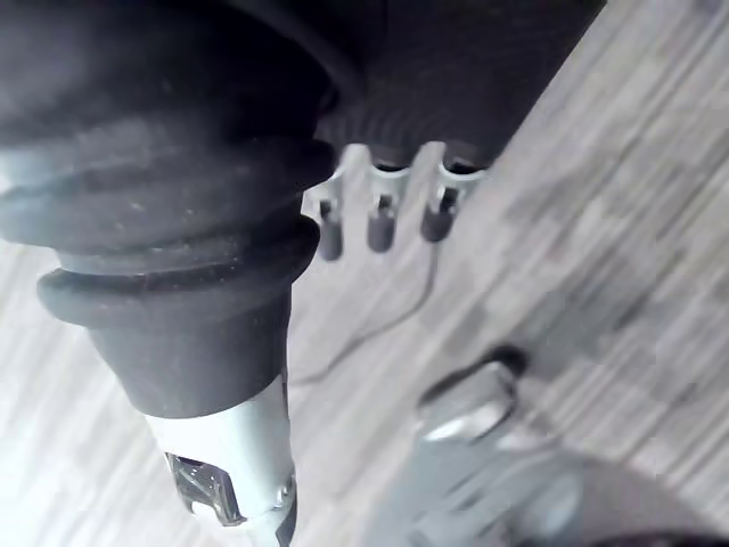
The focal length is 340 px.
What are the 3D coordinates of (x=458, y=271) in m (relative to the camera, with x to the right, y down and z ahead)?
(0.164, -0.026, 0.550)

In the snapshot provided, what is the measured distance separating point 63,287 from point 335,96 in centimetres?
6.1

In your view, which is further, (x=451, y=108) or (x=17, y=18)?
(x=451, y=108)

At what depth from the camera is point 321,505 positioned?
24.05 inches

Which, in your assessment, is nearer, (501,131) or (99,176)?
(99,176)

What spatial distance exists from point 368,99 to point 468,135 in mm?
24

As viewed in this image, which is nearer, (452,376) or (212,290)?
(212,290)

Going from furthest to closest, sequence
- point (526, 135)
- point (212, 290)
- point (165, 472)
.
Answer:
1. point (165, 472)
2. point (526, 135)
3. point (212, 290)

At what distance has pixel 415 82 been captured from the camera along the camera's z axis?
62 mm

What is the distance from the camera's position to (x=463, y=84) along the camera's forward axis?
0.063 meters

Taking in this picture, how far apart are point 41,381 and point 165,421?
1.010m

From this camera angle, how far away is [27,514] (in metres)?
0.818

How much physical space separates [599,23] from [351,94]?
663mm

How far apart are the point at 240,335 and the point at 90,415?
3.011 feet

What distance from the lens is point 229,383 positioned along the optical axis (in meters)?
0.081

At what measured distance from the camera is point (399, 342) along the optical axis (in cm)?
57.5

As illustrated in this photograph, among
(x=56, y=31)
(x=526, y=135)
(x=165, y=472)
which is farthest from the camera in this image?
(x=165, y=472)

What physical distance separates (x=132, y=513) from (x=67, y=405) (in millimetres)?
283

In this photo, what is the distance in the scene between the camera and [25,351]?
81.8 cm

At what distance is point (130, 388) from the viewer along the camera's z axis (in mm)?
82

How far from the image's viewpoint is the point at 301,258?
66 millimetres

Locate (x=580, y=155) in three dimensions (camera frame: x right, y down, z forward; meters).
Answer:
(0.328, -0.194, 0.501)

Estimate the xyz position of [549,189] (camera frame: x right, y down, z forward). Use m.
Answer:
(0.290, -0.147, 0.514)
